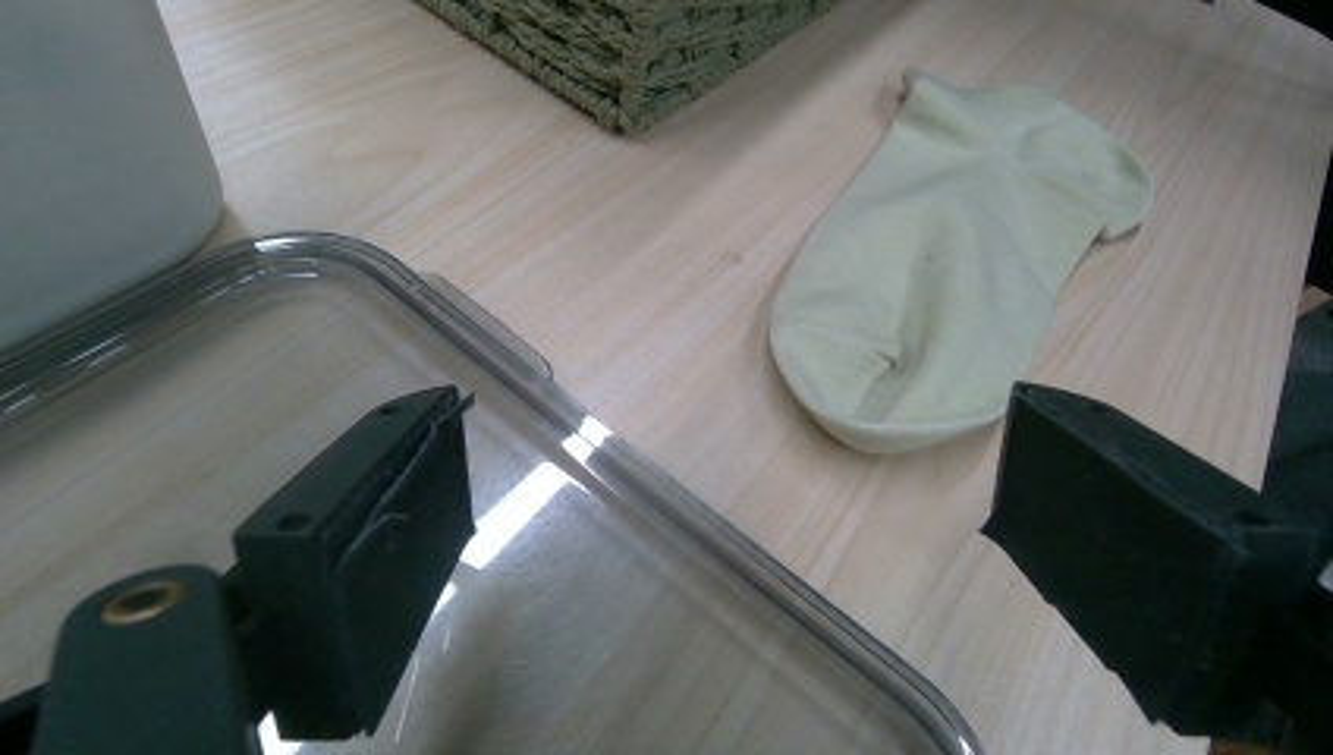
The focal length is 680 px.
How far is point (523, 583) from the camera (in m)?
0.133
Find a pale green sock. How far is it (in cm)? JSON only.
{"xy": [960, 250], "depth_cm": 21.1}
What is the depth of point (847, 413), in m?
0.170
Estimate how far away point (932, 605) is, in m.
0.148
